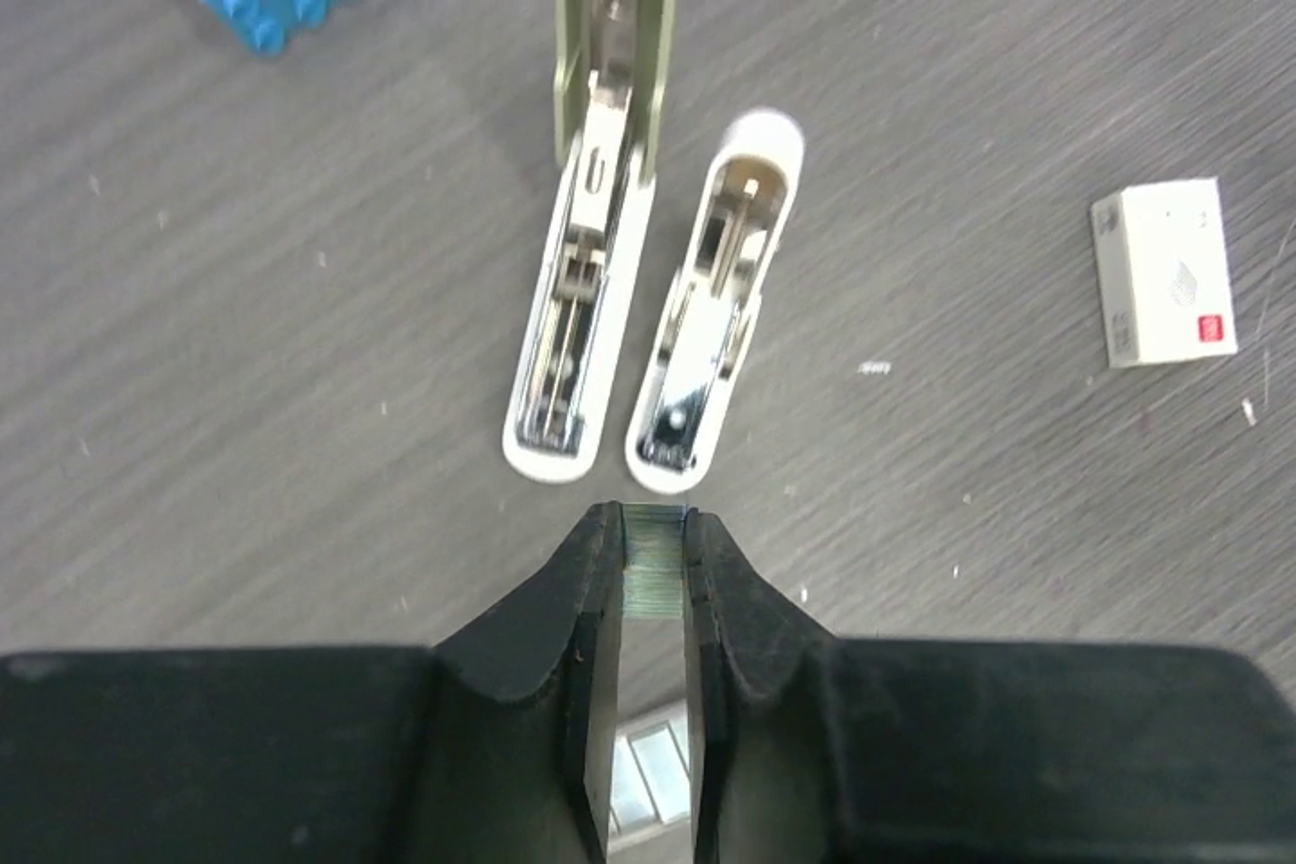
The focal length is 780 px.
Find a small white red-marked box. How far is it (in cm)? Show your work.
Pixel: (1158, 224)
Edges: (1152, 183), (1174, 360)
Apparent span = √((1174 − 1152)² + (360 − 183)²) = 178 px
True span ≈ 5.5 cm
Distance from the camera = focal length × true span / apparent span = 780 × 5.5 / 178 = 24.1 cm
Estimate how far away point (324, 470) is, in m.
0.25
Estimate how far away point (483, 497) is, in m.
0.25
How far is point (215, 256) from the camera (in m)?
0.25
